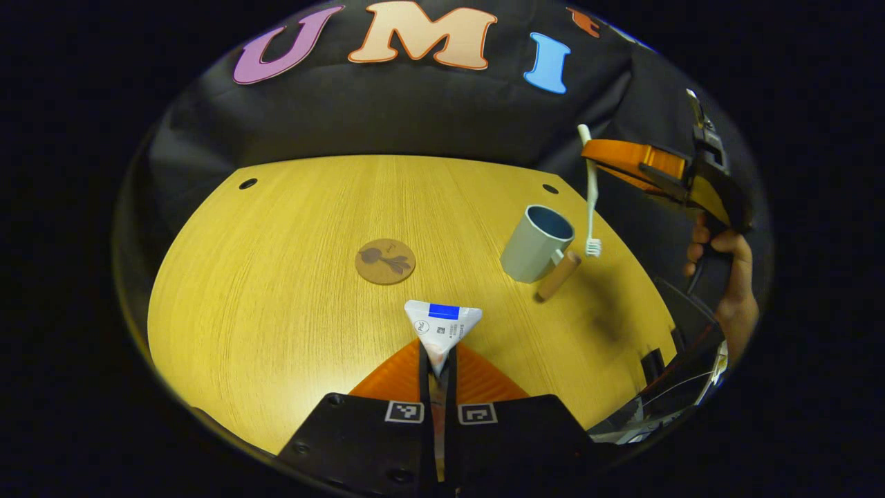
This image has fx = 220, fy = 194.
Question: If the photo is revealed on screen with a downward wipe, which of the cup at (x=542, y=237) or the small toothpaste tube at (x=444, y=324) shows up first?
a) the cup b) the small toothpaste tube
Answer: a

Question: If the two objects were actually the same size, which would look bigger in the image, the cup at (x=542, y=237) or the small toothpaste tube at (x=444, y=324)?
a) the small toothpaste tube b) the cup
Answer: a

